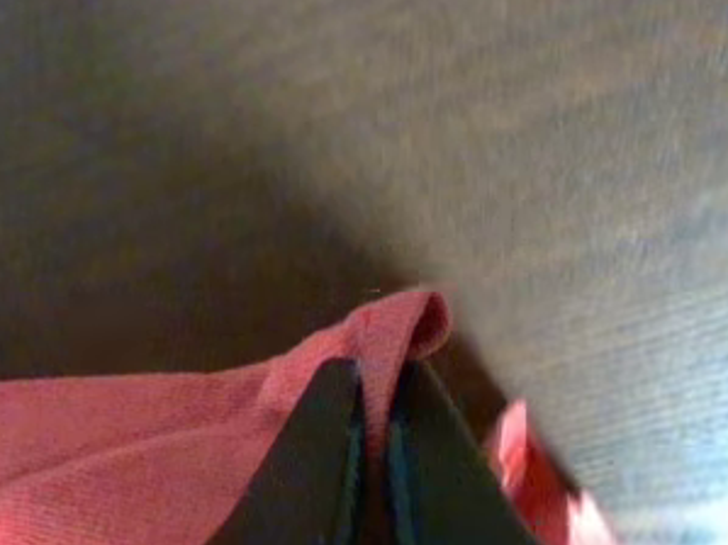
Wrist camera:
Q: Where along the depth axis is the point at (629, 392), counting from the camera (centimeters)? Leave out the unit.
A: 22.4
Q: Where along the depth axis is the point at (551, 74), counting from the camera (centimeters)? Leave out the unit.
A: 21.6
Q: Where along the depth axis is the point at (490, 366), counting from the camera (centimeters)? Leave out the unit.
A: 22.9
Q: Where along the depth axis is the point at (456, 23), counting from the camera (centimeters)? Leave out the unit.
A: 21.9
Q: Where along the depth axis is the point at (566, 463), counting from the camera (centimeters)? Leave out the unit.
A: 22.8
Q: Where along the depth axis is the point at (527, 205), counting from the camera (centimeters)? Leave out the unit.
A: 22.2
